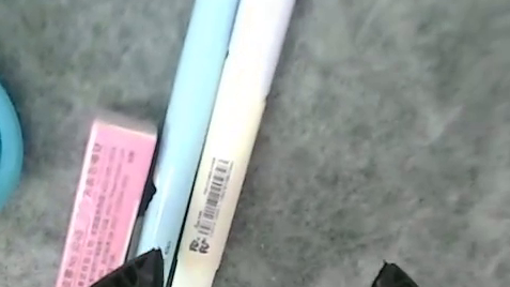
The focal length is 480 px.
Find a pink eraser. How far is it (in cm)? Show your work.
Pixel: (101, 212)
Edges: (72, 211), (137, 226)
Size in pixels = sqrt((137 - 72)**2 + (226 - 211)**2) = 67 px
Real size ~ 1.7 cm
Depth = focal length * real size / size in pixels = 480 * 1.7 / 67 = 12.2 cm
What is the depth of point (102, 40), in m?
0.122
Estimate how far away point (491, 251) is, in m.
0.149
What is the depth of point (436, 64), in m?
0.128
